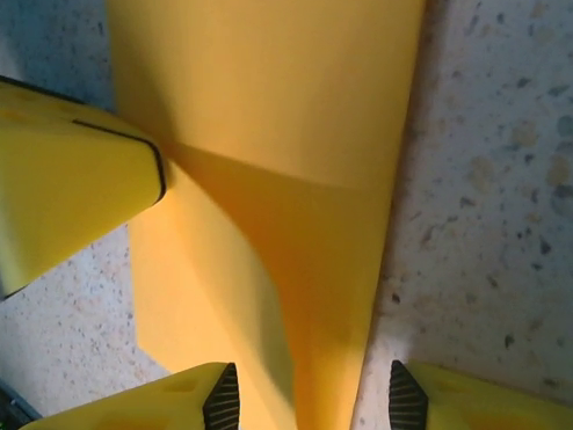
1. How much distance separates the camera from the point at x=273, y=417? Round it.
0.13 metres.
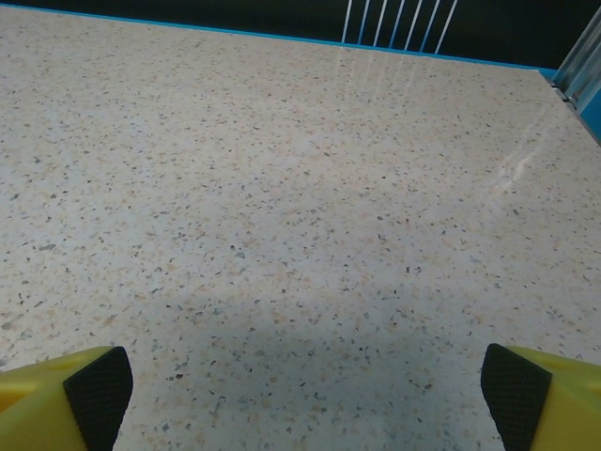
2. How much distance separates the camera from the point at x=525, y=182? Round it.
0.27 metres.
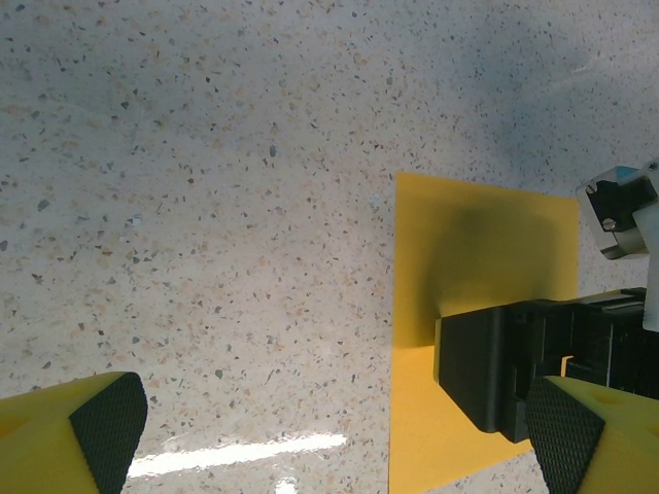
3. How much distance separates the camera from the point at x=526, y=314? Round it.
0.17 metres.
